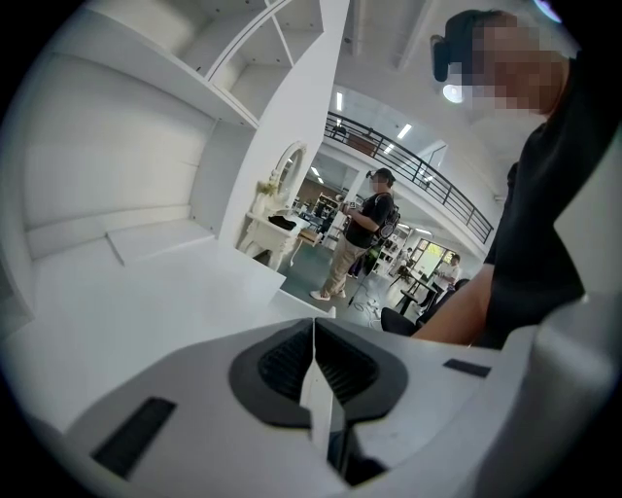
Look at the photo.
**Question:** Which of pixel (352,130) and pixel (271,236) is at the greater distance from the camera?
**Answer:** pixel (352,130)

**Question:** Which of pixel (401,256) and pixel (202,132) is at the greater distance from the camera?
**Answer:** pixel (401,256)

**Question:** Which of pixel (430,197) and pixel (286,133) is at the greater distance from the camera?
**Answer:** pixel (430,197)

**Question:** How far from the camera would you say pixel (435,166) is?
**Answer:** 12.3 feet

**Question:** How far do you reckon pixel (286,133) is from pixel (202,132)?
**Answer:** 2.7 feet

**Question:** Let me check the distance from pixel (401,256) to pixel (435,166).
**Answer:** 11.2 feet

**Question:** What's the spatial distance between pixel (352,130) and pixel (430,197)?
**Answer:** 10.0 feet

